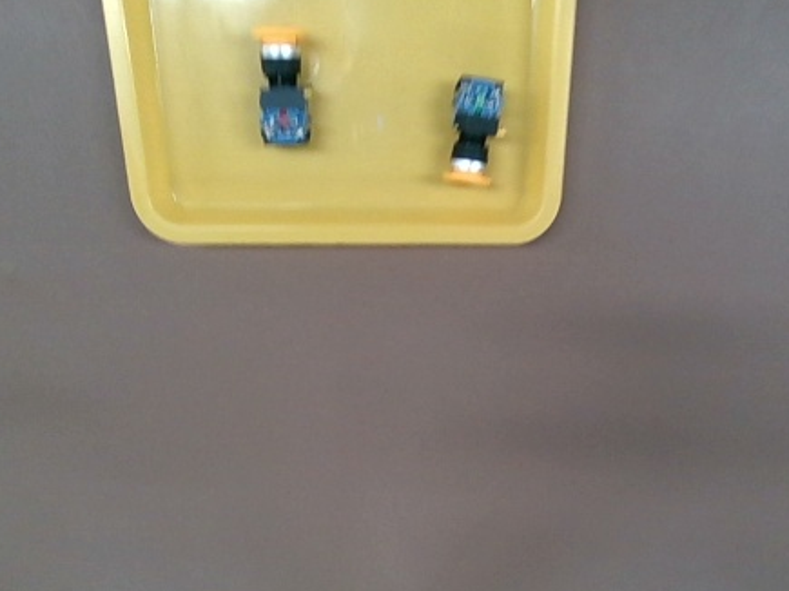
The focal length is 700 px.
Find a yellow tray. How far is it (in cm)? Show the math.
Pixel: (381, 182)
Edges: (116, 104), (568, 104)
Size in the image = 568 - 116 = 452 px
Real size ≈ 33.6 cm
Distance = focal length · real size / size in the image = 700 · 33.6 / 452 = 52.0 cm
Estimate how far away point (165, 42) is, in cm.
52.2
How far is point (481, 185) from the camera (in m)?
0.58
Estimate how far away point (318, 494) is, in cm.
67.6
